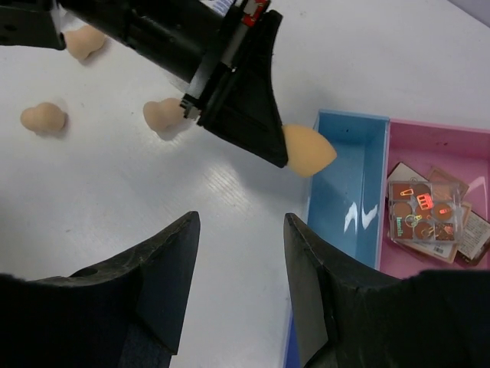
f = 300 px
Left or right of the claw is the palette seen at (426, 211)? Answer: Right.
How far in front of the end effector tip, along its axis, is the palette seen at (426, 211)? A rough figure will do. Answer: 10 centimeters.
